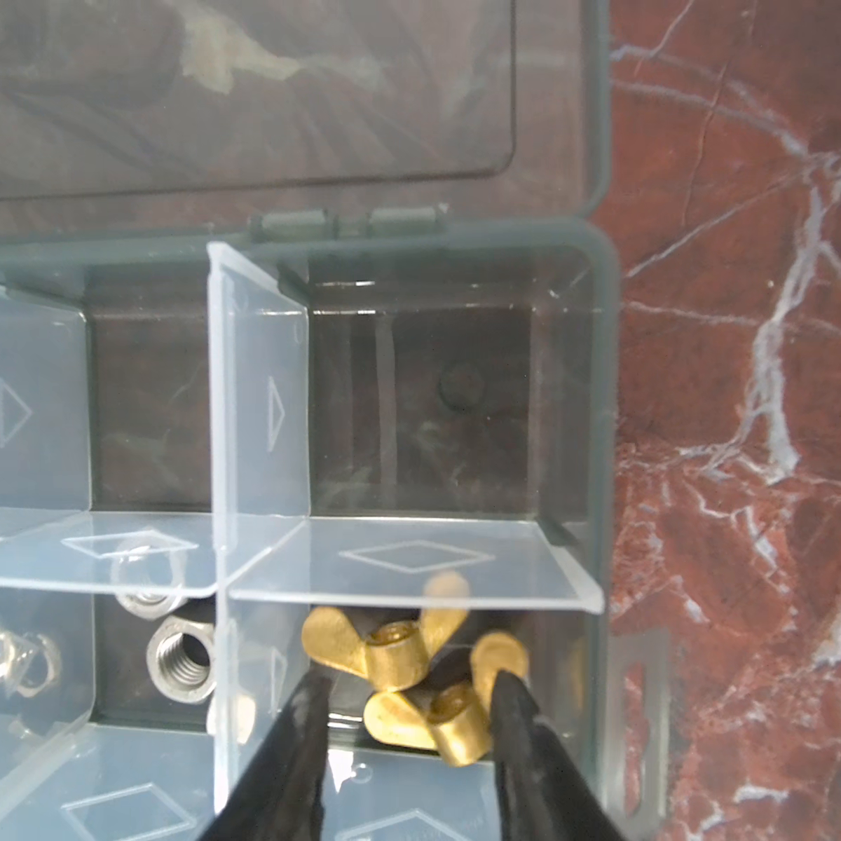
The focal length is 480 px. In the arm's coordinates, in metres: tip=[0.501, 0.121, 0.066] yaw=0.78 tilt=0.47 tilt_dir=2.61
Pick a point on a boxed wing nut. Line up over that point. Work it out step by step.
Boxed wing nut: pixel (451, 720)
Going straight down, the gripper lands at: (416, 615)
Error right in the image ≈ 0.010 m
Error up in the image ≈ -0.024 m
Image right, in the arm's axes = (cos(yaw), sin(yaw)) = (cos(0.78), sin(0.78)) = (0.711, 0.703)
Image up, in the arm's axes = (-sin(yaw), cos(yaw)) = (-0.703, 0.711)
Move = error right · image right + error up · image up = 0.010 · (0.711, 0.703) + (-0.024) · (-0.703, 0.711) = (0.024, -0.010) m
New position = tip + move = (0.501, 0.121) + (0.024, -0.010) = (0.525, 0.111) m
Length of the move = √(0.024² + (-0.010)²) = 0.026 m
Lined up already (within 0.02 m)? 0.026 ≥ 0.02, so no
